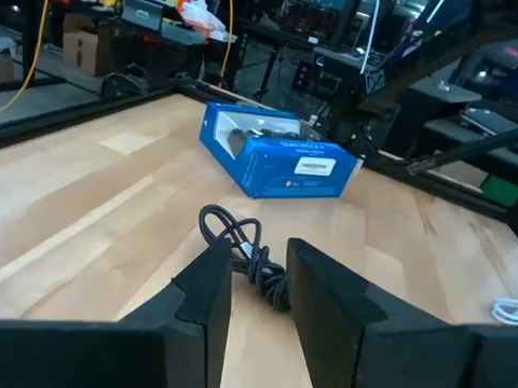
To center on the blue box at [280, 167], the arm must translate right.
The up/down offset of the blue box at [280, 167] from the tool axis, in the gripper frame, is 2.6 inches down.
